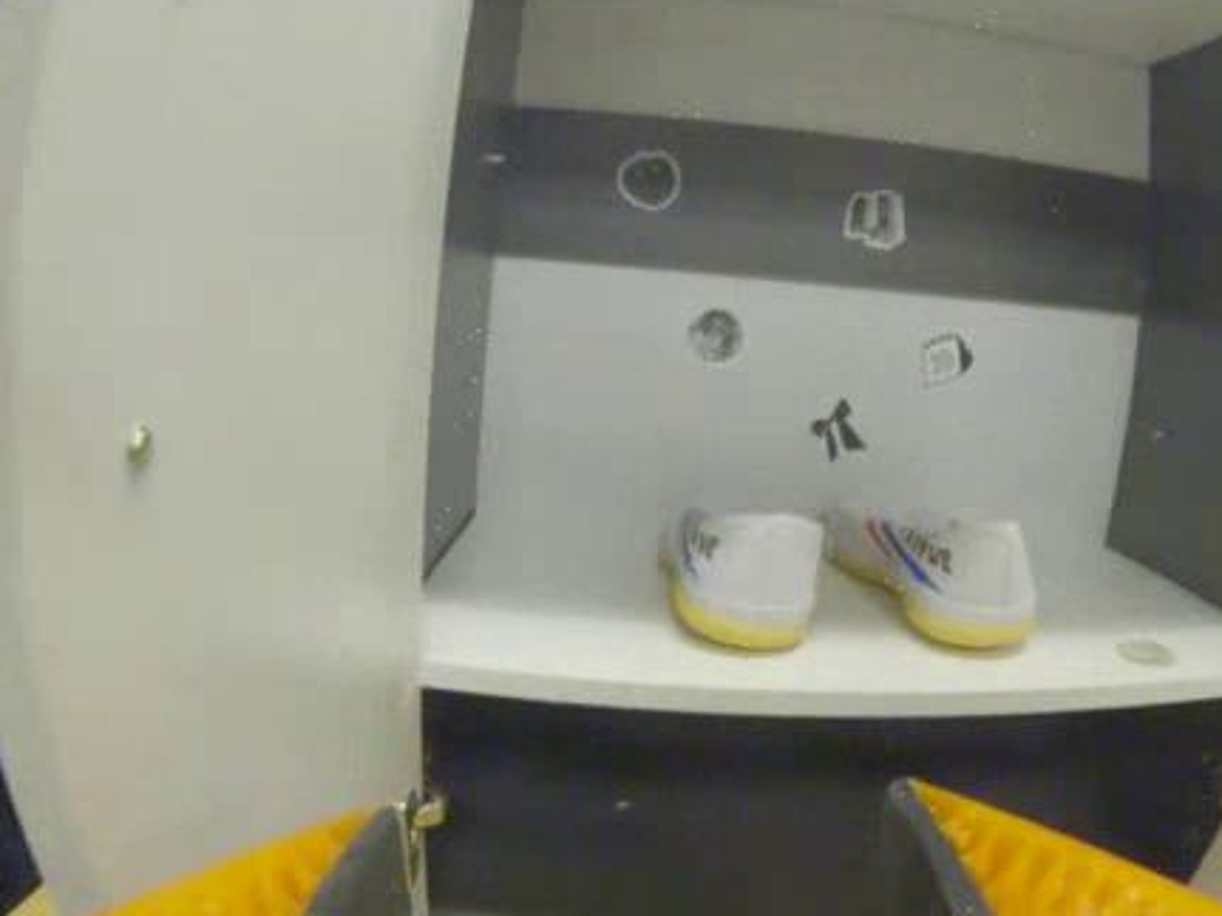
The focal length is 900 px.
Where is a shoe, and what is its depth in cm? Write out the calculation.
Pixel: (744, 557)
Edges: (671, 577), (816, 585)
Size in the image = sqrt((816 - 671)^2 + (585 - 577)^2) = 145 px
Actual size ≈ 7.4 cm
Distance from the camera = focal length * actual size / size in the image = 900 * 7.4 / 145 = 45.9 cm
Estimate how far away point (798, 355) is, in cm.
65.4
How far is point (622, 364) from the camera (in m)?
0.659
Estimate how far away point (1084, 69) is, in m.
0.617
